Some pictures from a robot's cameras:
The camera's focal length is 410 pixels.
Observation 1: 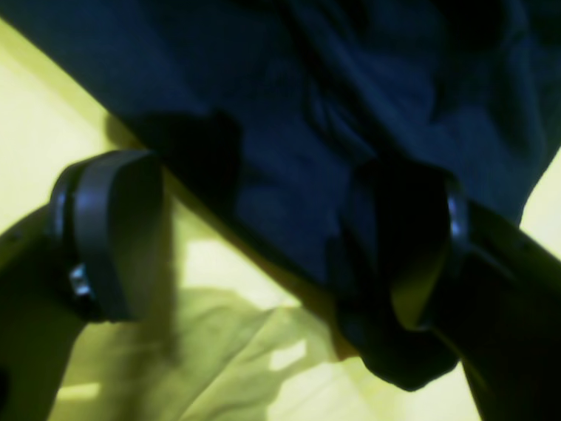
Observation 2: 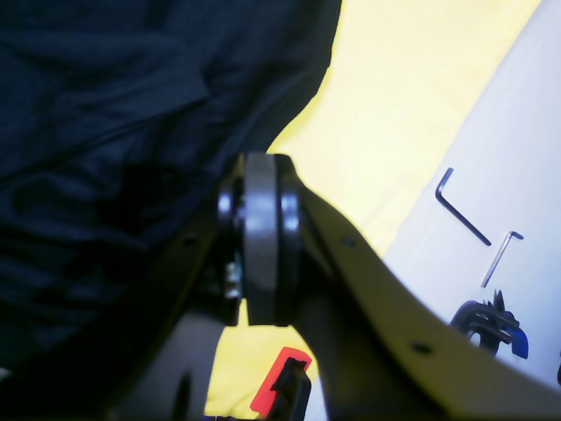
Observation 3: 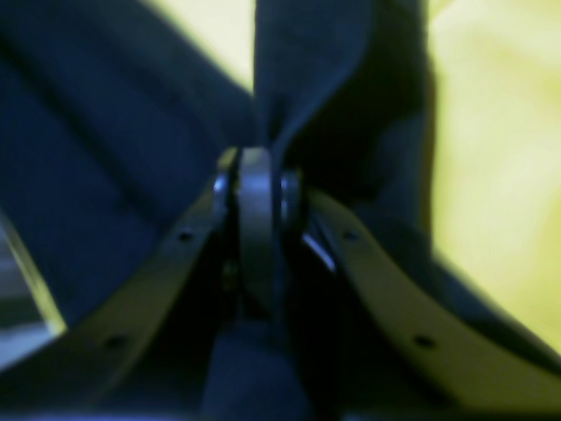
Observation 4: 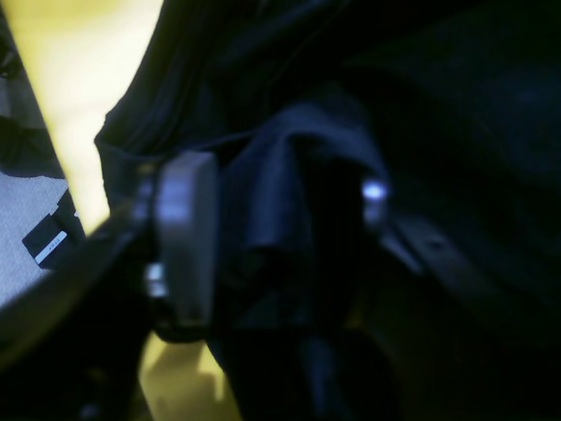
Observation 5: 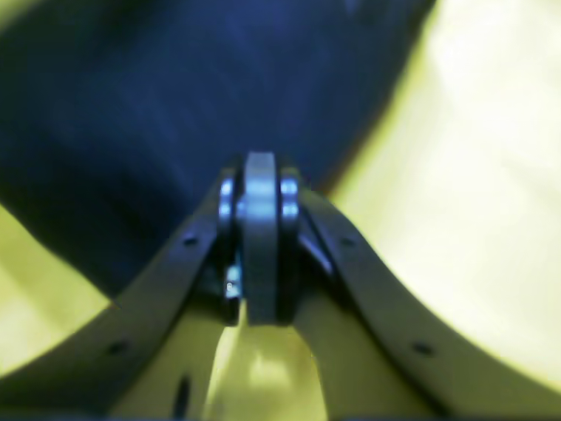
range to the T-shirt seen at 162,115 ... 24.7 cm
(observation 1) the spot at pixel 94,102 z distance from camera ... 11.0 cm
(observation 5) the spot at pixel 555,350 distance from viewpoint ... 23.7 cm
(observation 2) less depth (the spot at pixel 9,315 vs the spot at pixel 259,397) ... the spot at pixel 9,315
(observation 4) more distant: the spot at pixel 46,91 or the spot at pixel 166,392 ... the spot at pixel 46,91
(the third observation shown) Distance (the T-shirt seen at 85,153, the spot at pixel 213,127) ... 8.7 cm
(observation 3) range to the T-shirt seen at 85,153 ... 24.5 cm
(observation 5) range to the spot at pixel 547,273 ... 24.6 cm
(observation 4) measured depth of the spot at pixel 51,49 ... 21.8 cm
